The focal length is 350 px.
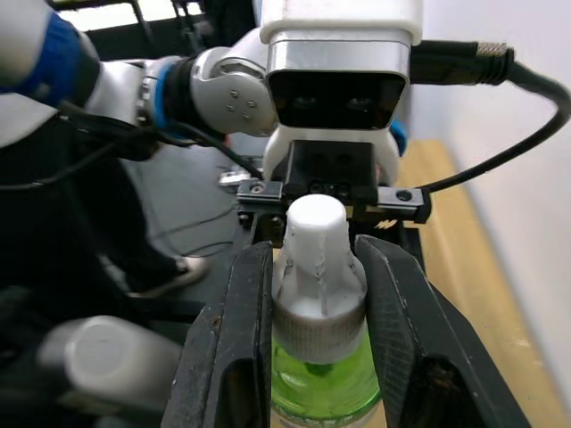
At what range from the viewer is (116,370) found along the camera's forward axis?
0.368 metres

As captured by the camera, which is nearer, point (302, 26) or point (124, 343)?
point (302, 26)

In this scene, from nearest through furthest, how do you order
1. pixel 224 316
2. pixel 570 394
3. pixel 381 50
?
pixel 224 316, pixel 381 50, pixel 570 394

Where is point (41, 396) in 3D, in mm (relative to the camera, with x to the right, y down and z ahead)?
(-246, 184, 346)

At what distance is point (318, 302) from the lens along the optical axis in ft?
0.271

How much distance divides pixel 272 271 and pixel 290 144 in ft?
0.271

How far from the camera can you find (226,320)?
65 millimetres

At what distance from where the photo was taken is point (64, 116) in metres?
0.252

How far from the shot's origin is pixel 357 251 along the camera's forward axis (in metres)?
0.098

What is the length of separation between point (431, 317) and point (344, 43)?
7.4 cm

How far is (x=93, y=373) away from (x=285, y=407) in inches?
12.98

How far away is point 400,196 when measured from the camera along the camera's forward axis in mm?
138

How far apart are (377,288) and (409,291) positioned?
1.3 cm

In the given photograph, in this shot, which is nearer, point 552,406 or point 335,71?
point 335,71

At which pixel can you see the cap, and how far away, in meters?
[316,267], 0.080 meters

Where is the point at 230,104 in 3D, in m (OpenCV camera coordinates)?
(-0.038, -0.075, 0.238)

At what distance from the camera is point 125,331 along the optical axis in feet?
1.281

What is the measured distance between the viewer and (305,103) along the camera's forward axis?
4.75 inches
